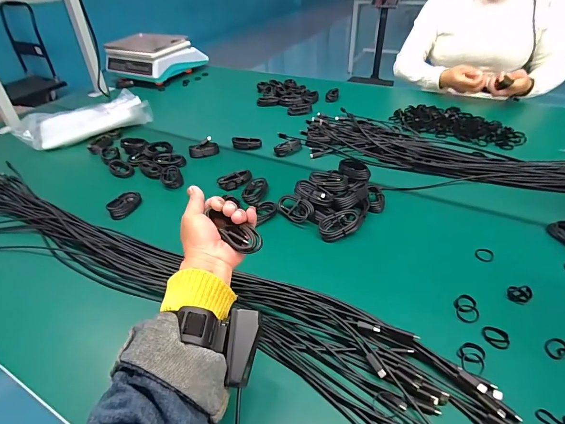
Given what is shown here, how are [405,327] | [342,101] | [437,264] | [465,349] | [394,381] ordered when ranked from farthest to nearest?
1. [342,101]
2. [437,264]
3. [405,327]
4. [465,349]
5. [394,381]

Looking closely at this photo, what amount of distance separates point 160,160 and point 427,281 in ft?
2.087

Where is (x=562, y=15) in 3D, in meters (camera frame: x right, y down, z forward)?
(0.863, -0.607, 1.090)

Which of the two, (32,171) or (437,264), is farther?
(32,171)

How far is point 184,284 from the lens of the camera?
342 mm

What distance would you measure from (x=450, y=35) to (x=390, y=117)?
1.555 ft

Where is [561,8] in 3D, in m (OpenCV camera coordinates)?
(0.853, -0.624, 1.083)

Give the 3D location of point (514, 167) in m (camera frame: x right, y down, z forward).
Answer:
(0.475, -0.092, 0.722)

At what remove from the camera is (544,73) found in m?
1.154

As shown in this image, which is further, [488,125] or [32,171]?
[488,125]

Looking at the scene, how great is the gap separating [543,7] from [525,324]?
3.630 ft

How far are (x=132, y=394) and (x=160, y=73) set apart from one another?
1.308 m

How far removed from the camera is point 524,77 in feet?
3.390

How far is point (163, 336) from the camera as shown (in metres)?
0.281

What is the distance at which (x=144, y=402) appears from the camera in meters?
0.256

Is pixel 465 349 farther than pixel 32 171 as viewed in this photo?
No

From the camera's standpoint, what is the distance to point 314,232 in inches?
24.16

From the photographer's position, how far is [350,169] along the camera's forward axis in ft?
2.359

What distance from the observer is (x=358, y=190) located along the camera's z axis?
0.660 meters

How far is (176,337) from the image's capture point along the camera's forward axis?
28.0 centimetres

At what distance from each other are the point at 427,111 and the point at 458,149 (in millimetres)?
202

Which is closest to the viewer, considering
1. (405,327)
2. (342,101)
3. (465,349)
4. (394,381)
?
(394,381)

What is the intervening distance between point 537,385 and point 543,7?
1190 mm
